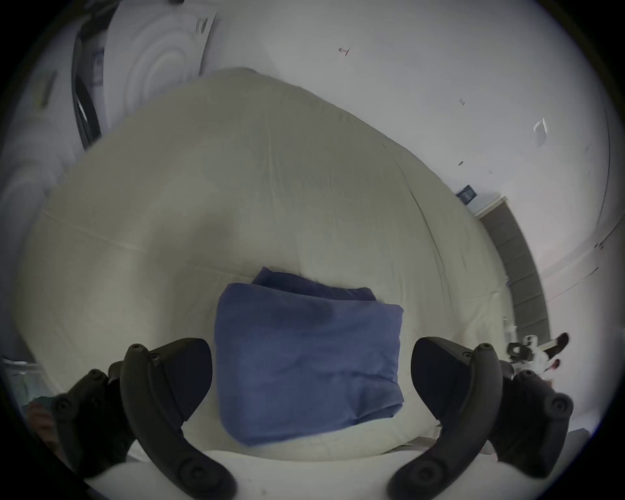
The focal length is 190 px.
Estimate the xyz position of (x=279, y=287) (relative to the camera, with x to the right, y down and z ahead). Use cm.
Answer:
(-4.1, 4.5, 22.0)

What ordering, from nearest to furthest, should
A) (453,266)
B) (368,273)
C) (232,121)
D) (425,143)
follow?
1. (368,273)
2. (232,121)
3. (453,266)
4. (425,143)

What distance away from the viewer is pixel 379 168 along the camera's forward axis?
0.430 m

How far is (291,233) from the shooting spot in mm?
260

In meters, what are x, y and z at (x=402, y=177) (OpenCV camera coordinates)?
(0.257, -0.208, 0.463)

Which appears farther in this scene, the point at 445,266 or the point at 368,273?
the point at 445,266

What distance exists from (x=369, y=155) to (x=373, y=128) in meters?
0.272

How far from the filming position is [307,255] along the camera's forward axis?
256mm

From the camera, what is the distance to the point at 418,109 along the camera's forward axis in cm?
67.1

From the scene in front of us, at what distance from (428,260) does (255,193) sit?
1.198 ft

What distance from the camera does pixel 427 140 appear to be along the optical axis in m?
0.801

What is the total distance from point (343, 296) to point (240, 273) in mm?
138

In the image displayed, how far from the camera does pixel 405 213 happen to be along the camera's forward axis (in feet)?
1.259

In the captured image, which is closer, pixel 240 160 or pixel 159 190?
pixel 159 190

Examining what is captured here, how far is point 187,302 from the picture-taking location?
6.94 inches

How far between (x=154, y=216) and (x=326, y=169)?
12.37 inches

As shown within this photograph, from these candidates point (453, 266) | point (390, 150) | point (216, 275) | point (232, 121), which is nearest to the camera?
point (216, 275)

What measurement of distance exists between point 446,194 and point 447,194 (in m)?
0.016

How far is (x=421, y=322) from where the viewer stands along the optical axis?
27.6 centimetres

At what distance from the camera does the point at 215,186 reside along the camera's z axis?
0.814 ft

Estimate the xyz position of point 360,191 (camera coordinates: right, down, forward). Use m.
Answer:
(0.096, -0.119, 0.354)

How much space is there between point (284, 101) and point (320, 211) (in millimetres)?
434

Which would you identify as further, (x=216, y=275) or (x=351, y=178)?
(x=351, y=178)
